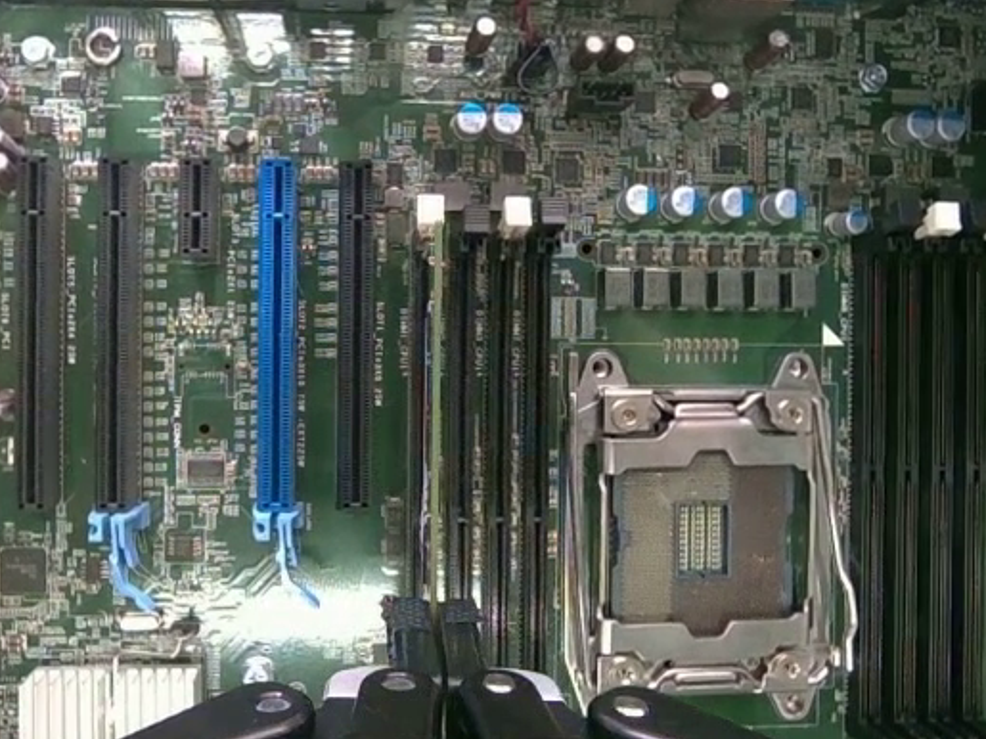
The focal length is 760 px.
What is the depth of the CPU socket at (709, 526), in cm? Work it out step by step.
Real span ~ 8.4 cm
Edges: (708, 691), (711, 386)
Apparent span = sqrt((711 - 708)**2 + (691 - 386)**2) = 305 px
Depth = focal length * real span / apparent span = 760 * 8.4 / 305 = 20.9 cm
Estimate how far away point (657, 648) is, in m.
0.20
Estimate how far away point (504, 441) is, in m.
0.20
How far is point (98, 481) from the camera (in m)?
0.20
